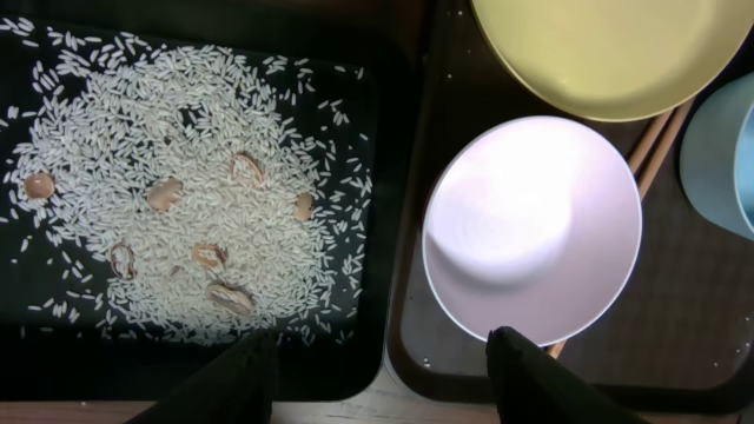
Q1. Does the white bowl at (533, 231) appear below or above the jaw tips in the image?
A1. Above

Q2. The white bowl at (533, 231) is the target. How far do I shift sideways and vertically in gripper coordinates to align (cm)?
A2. Right 9.6 cm, down 4.4 cm

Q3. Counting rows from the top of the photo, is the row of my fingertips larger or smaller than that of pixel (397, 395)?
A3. Smaller

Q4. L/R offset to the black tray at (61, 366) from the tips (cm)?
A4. Left 16.2 cm

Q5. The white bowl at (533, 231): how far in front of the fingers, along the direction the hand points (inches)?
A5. Around 5.5 in

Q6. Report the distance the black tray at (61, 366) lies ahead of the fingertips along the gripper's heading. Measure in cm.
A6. Around 6.8 cm

